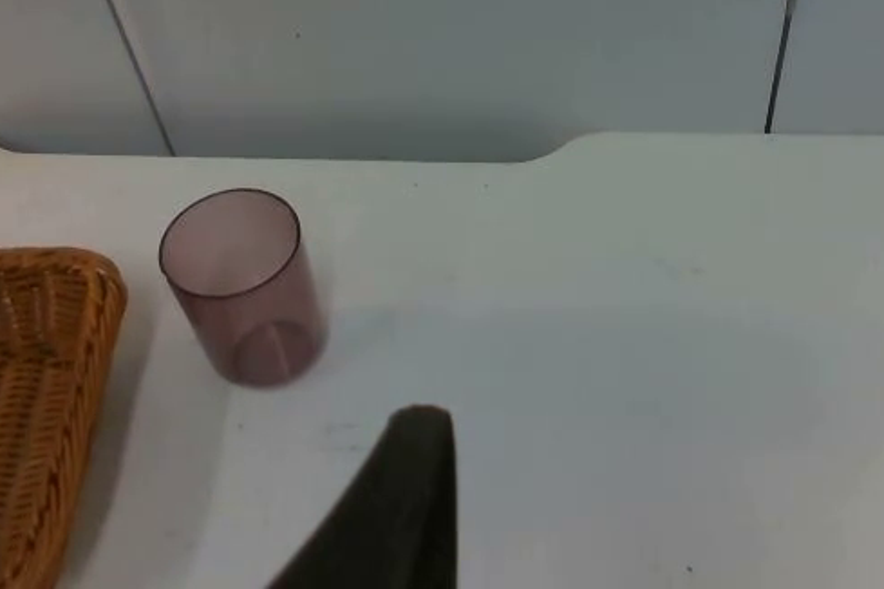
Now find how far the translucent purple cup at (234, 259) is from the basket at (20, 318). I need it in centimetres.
11.5 cm
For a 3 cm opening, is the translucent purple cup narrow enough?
no
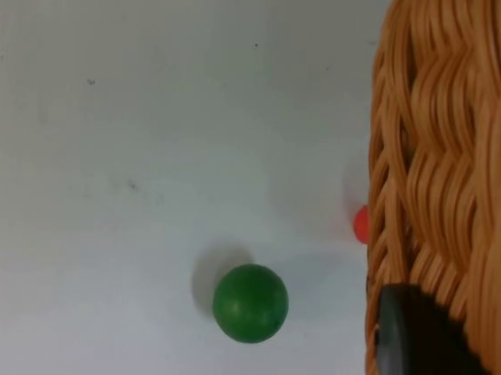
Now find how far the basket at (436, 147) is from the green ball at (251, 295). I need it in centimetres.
20.7 cm
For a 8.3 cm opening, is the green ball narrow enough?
yes
